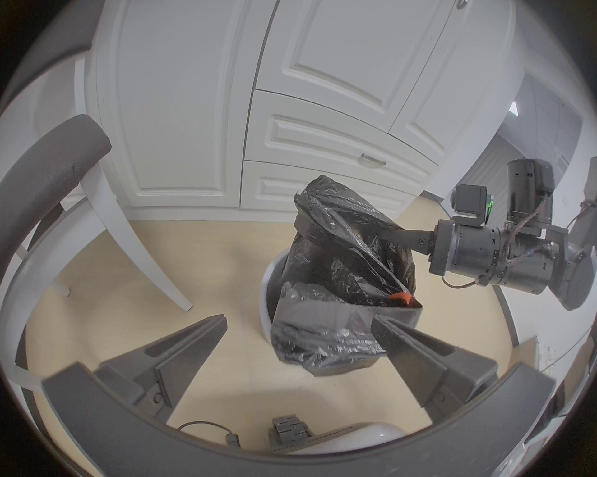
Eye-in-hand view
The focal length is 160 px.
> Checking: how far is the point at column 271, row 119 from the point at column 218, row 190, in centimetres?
26.4 centimetres.
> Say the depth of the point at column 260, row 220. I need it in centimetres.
61.6 centimetres.
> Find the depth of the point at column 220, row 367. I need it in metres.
0.303 metres.
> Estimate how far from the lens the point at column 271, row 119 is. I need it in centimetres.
32.6 centimetres.
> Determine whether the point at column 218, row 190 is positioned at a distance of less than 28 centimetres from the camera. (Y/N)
N.
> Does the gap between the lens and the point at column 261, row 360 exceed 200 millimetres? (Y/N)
Y.
